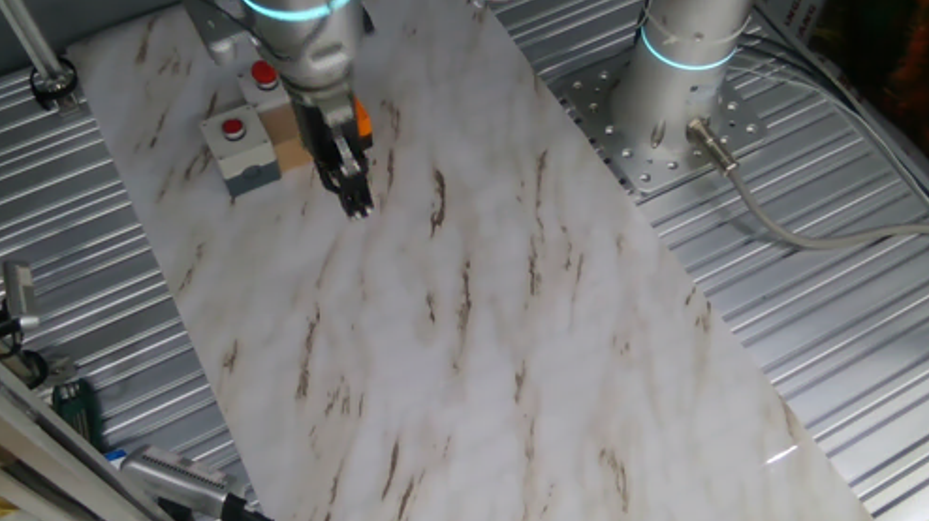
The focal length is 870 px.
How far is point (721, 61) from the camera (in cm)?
109.3
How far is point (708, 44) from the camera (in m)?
1.052
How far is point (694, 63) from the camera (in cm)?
108.1
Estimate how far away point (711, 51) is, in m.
1.066
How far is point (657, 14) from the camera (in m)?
1.055
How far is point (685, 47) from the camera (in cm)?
106.1
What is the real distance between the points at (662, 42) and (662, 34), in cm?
1.1
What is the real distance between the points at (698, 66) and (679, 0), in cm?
10.4
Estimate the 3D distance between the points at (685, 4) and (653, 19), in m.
0.063
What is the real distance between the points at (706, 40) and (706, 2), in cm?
6.0
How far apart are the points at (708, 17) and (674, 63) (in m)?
0.086
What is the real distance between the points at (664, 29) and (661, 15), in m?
0.017
